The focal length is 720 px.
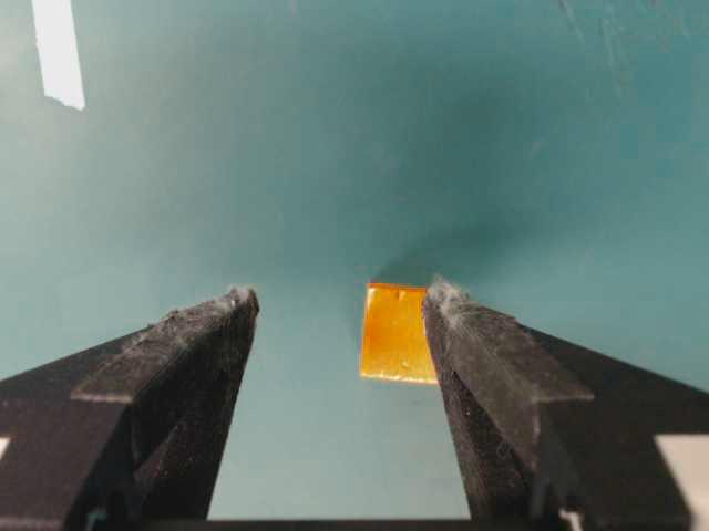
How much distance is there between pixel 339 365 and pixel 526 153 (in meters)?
0.086

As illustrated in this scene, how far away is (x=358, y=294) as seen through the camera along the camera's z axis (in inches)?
8.78

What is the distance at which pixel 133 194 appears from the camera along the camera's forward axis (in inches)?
8.83

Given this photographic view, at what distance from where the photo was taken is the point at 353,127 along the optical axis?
215 millimetres

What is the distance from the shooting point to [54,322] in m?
0.232

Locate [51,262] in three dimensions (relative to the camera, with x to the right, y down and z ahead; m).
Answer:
(-0.095, -0.004, 0.229)

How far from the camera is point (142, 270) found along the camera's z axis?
0.227 m

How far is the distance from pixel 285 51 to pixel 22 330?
0.401ft

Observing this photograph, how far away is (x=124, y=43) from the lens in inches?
8.54

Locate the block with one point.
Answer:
(399, 333)

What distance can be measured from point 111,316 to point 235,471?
0.064 meters

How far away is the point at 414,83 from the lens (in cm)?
21.2

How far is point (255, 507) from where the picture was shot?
236 mm

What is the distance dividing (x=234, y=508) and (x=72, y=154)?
125 millimetres

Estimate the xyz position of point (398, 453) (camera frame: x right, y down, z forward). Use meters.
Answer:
(0.015, 0.057, 0.229)
